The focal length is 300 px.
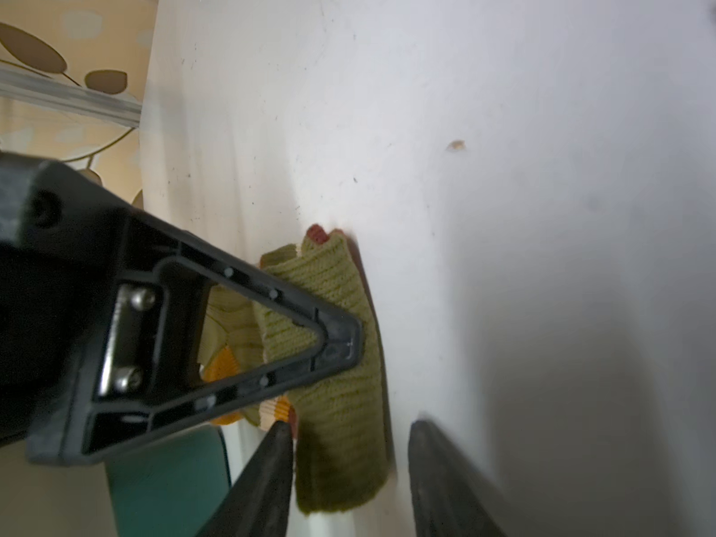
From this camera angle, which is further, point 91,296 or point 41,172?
point 91,296

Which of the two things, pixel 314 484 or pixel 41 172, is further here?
pixel 314 484

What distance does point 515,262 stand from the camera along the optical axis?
0.075 metres

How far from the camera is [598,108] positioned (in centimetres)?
6.1

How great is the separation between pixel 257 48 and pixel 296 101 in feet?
0.214

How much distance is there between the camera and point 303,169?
0.473 ft

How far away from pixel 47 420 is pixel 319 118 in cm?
13.7

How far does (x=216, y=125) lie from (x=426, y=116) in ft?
0.704

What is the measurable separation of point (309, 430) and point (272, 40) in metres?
0.182

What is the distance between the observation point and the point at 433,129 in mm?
90

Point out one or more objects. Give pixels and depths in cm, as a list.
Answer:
- olive green sock (342, 446): 9.8 cm

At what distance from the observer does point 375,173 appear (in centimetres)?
10.8

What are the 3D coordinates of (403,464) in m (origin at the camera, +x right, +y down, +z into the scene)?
(0.016, 0.064, 0.105)

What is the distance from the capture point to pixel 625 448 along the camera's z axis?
6.1cm

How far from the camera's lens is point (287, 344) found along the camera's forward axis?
111 mm

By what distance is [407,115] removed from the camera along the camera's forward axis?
0.317 feet

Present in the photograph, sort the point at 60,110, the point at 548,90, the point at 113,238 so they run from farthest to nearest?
the point at 60,110 > the point at 113,238 > the point at 548,90

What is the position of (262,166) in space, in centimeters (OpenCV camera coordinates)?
(-5.8, -5.7, 17.9)
